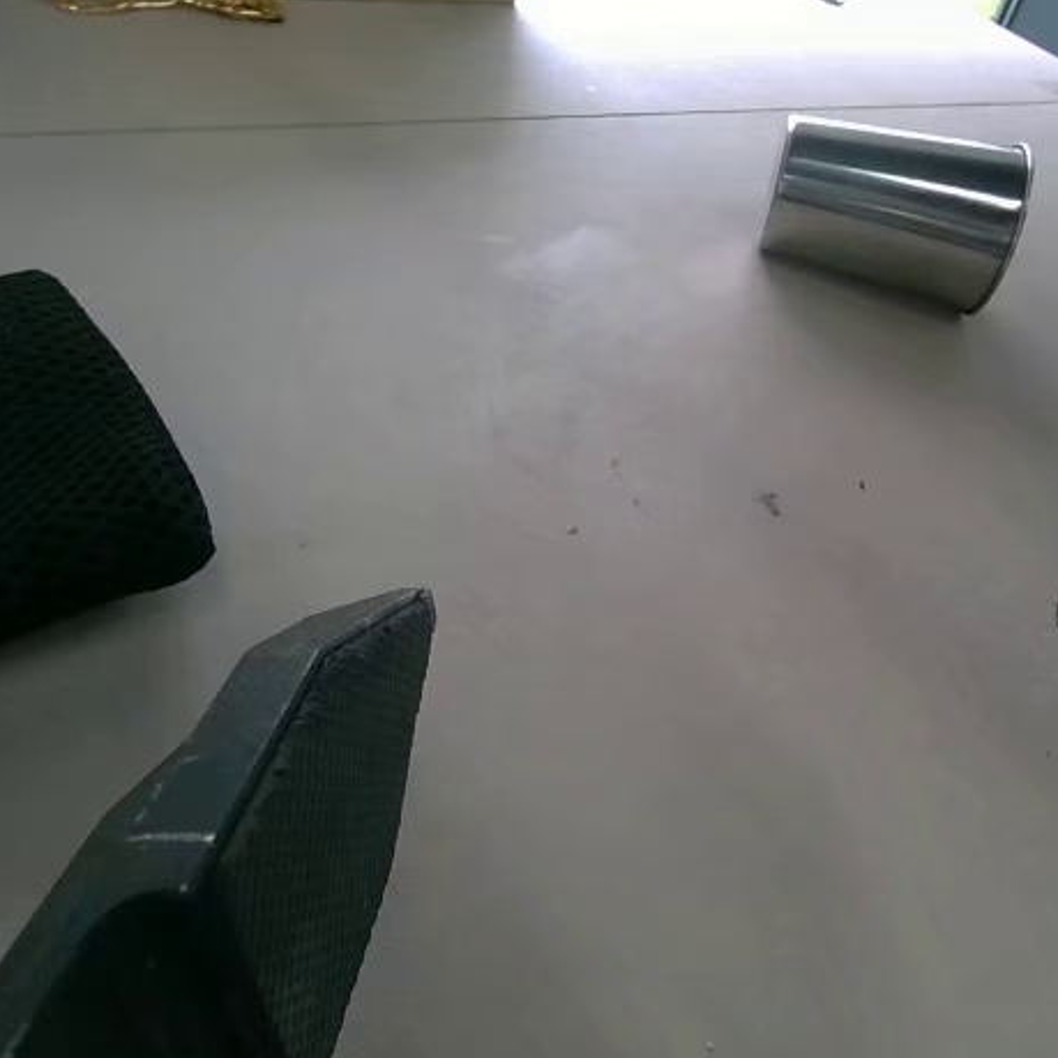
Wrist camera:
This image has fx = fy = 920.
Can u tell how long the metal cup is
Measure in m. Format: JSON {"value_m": 0.078}
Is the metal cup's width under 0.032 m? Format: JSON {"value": false}
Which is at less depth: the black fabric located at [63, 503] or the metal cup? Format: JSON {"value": "black fabric"}
